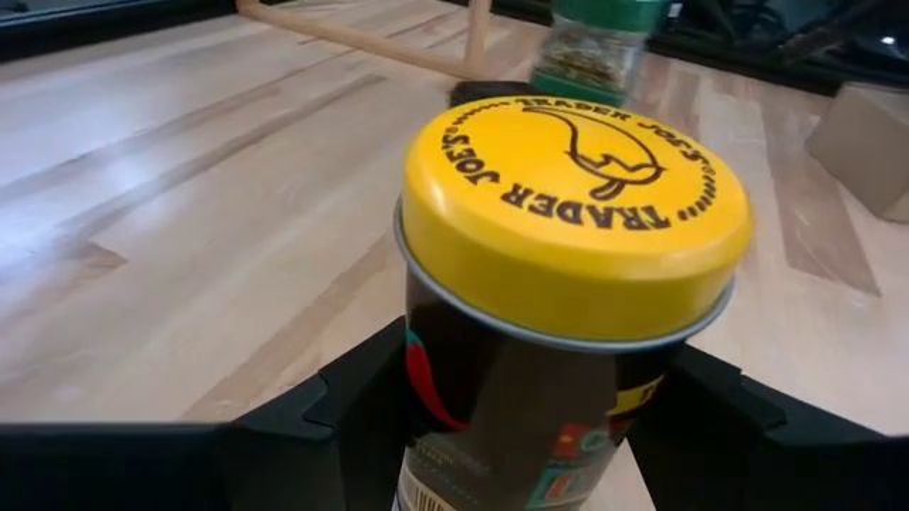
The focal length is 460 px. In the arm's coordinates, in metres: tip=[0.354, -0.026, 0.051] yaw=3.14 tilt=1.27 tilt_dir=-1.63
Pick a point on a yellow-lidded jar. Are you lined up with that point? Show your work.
Yellow-lidded jar: at (570, 213)
Going straight down, the gripper lands at: (501, 341)
Offset right in the image ≈ -0.005 m, after correcting for the viewing angle (in raw pixels, the point is right of the landing spot)
Offset up in the image ≈ -0.029 m, after correcting for the viewing angle (in raw pixels, the point is above the landing spot)
Image right, in the arm's axes = (cos(yaw), sin(yaw)) = (cos(3.14), sin(3.14)) = (-1.000, 0.002)
Image up, in the arm's axes = (-sin(yaw), cos(yaw)) = (-0.002, -1.000)
Move = offset right · image right + offset up · image up = -0.005 · (-1.000, 0.002) + (-0.029) · (-0.002, -1.000) = (0.005, 0.029) m
Goal = tip + move = (0.354, -0.026) + (0.005, 0.029) = (0.359, 0.003) m
Length of the move = √(0.005² + 0.029²) = 0.029 m
Lined up (within 0.02 m)? 0.029 ≥ 0.02, so no
